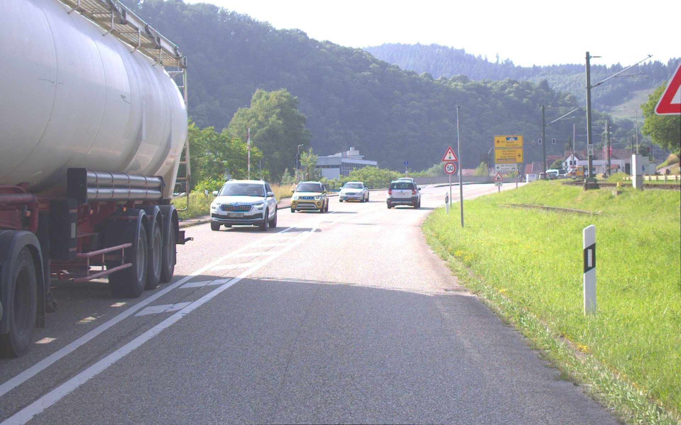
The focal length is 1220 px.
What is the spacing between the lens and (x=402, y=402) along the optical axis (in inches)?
336

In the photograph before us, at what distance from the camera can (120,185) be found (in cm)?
1467

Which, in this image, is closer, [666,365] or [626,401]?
[626,401]

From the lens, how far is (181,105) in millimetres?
18868

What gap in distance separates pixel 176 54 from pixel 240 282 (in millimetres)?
4662

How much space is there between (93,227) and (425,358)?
15.5ft

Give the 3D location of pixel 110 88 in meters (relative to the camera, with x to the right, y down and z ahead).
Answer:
(-2.58, -1.34, 13.73)

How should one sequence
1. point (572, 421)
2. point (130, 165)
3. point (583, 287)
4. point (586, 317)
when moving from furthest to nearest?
point (130, 165) > point (583, 287) > point (586, 317) > point (572, 421)

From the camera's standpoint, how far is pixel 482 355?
35.5ft

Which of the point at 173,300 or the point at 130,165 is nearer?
the point at 173,300

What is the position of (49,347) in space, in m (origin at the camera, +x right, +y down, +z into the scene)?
(-2.63, 1.27, 11.08)

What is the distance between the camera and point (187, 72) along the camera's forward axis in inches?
872

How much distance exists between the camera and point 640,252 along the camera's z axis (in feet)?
67.6

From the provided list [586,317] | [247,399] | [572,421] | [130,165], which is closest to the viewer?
[572,421]

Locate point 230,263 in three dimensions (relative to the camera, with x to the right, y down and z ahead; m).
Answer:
(-1.99, 1.02, 22.43)

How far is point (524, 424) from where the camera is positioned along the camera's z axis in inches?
302

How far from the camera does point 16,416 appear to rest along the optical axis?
25.4ft

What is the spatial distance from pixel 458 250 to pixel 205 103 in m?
6.51

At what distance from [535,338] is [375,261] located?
11447 millimetres

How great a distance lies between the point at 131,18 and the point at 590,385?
30.1ft

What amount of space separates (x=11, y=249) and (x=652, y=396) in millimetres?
5906

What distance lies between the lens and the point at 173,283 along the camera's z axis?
17.8 metres
